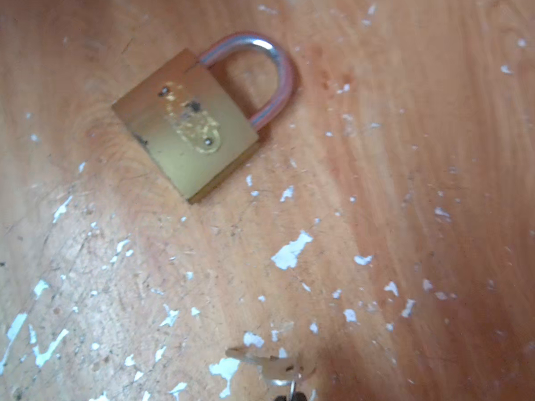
Query: Looking at the picture, what's the actual width of the brass padlock at (179, 112)?
Result: 4.8 cm
Query: Roughly how long would you say the brass padlock at (179, 112) is?
Result: 7.3 cm
Query: How much distance separates the camera from the brass padlock at (179, 112)?
Result: 12.1 cm
